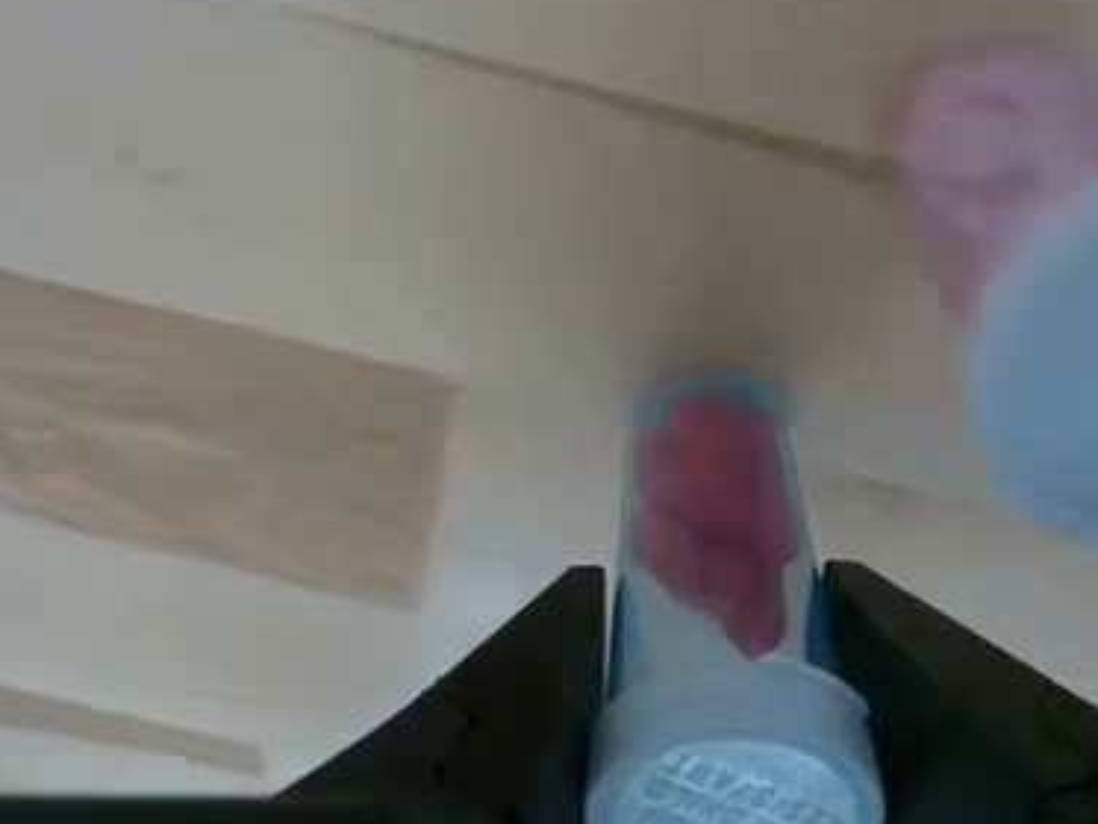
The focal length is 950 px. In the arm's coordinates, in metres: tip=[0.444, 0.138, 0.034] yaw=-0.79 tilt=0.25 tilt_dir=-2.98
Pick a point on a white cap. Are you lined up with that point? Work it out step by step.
White cap: at (731, 781)
Spot straight below the gripper: (705, 607)
Error right in the picture: about 0.003 m
Error up in the picture: about 0.008 m, ignoring height (the point only appears below the landing spot because of the viewpoint)
Picture right, in the arm's axes = (cos(yaw), sin(yaw)) = (cos(-0.79), sin(-0.79)) = (0.704, -0.710)
Picture up, in the arm's axes = (-sin(yaw), cos(yaw)) = (0.710, 0.704)
Move = error right * picture right + error up * picture up = 0.003 * (0.704, -0.710) + 0.008 * (0.710, 0.704) = (0.008, 0.004) m
Goal = tip + move = (0.444, 0.138) + (0.008, 0.004) = (0.452, 0.142) m
Distance to move = sqrt(0.008^2 + 0.004^2) = 0.009 m
Lined up (within 0.02 m)? 0.009 < 0.02, so yes
